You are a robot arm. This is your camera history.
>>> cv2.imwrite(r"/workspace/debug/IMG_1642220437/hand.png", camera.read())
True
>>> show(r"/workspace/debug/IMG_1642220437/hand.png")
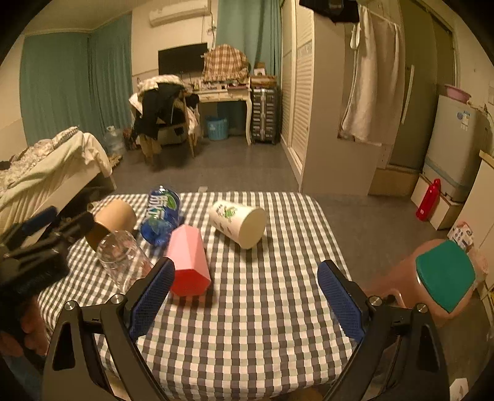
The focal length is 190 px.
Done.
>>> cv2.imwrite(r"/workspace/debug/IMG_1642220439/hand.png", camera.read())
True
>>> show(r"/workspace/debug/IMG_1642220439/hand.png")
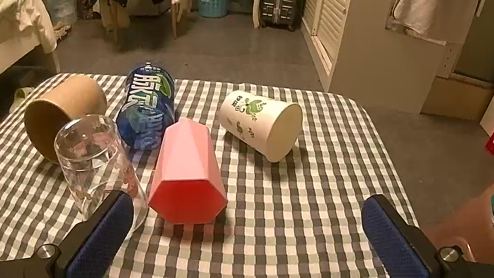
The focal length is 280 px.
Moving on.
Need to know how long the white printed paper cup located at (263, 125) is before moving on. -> approx. 10.0 cm
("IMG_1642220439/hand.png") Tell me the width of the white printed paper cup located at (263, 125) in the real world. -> approx. 5.9 cm
